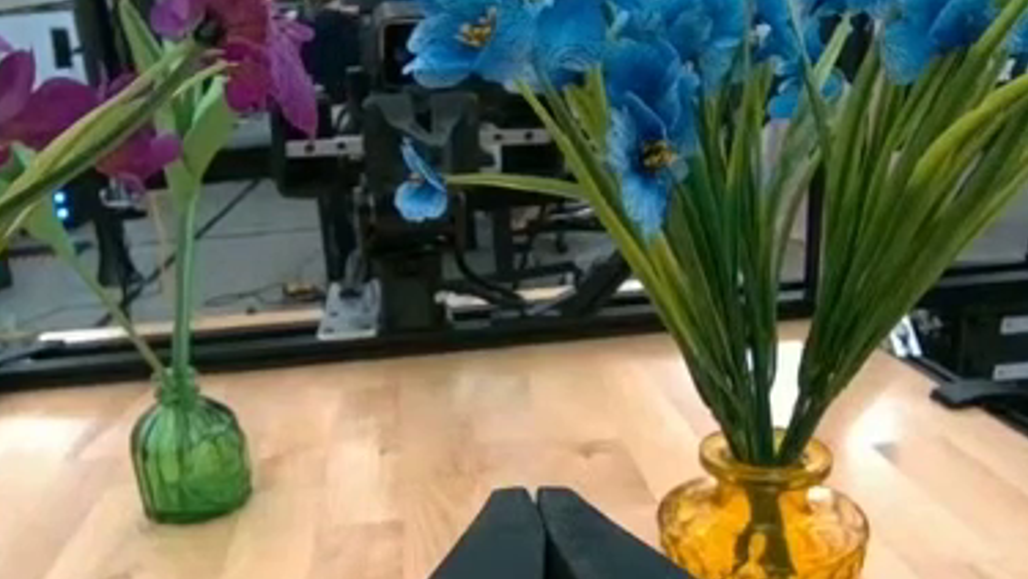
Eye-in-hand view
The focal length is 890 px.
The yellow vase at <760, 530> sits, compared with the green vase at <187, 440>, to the right in the photo.
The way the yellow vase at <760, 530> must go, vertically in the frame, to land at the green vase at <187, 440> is up.
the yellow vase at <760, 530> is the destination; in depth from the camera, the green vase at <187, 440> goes closer
